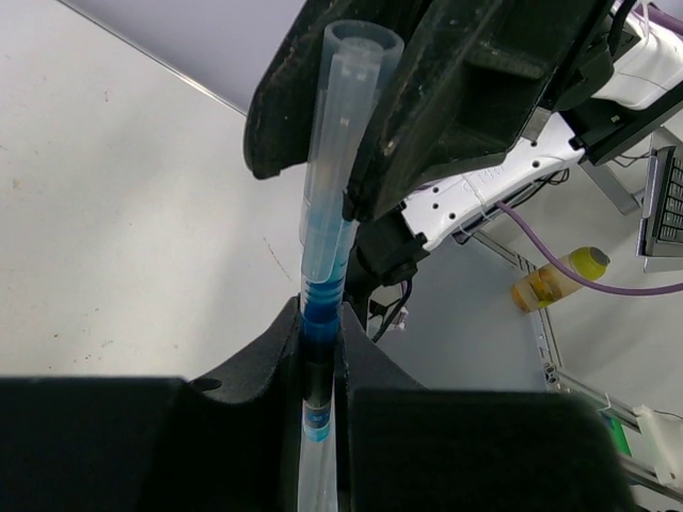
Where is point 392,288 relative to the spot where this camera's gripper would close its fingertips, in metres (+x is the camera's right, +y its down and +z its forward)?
(0.083, 0.027, 0.473)

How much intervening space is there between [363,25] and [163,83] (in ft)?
2.085

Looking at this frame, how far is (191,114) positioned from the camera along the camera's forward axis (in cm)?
60.0

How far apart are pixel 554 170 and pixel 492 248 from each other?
51.3 cm

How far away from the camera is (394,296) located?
62.2cm

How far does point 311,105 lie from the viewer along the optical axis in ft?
0.208

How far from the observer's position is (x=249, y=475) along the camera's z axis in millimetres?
62

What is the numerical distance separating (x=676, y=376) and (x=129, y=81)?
1668mm

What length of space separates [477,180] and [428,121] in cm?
41.9

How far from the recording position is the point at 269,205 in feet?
1.960

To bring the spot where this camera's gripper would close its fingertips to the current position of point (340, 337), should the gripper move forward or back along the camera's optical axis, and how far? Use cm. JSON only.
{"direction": "back", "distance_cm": 4.2}

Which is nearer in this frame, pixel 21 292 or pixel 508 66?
pixel 508 66

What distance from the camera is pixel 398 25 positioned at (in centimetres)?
8.3

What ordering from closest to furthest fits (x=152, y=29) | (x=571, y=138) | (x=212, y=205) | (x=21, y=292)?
1. (x=21, y=292)
2. (x=571, y=138)
3. (x=212, y=205)
4. (x=152, y=29)

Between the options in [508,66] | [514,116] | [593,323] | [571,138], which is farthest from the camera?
[593,323]

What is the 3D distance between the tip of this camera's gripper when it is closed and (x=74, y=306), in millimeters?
332

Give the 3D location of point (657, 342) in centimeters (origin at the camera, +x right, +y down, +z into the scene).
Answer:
(94.3, 25.0, 122.4)

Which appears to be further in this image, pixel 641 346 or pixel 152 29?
pixel 641 346

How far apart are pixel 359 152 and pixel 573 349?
147.5 centimetres

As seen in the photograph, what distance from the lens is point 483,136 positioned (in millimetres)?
113

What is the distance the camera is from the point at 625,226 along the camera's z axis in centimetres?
88.2

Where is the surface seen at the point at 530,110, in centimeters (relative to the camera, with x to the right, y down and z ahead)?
(5.1, -4.0, 11.1)

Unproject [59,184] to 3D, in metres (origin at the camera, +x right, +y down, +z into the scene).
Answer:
(-0.292, -0.078, 0.431)

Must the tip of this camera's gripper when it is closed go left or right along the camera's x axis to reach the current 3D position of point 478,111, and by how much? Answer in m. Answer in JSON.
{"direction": "right", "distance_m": 0.043}

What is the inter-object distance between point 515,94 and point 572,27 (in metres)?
0.019

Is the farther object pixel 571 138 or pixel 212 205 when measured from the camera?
pixel 212 205

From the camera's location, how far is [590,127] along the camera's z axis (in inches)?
16.25
